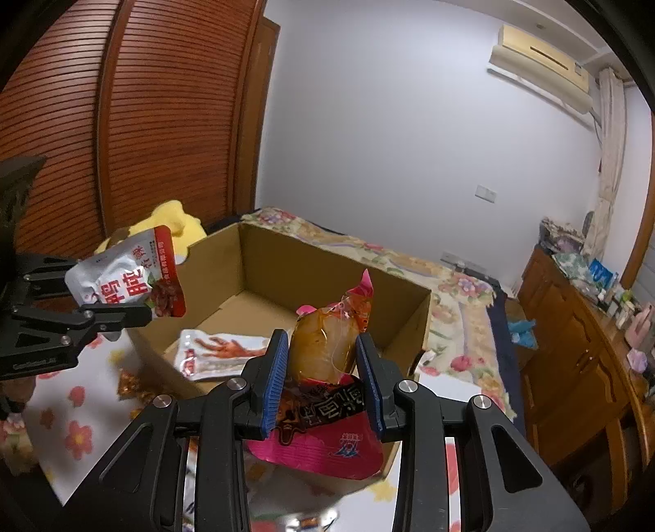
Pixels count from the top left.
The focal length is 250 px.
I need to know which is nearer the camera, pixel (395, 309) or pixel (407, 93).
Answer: pixel (395, 309)
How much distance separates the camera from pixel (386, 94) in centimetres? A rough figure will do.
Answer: 150
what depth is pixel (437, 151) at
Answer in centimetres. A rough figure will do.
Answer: 157
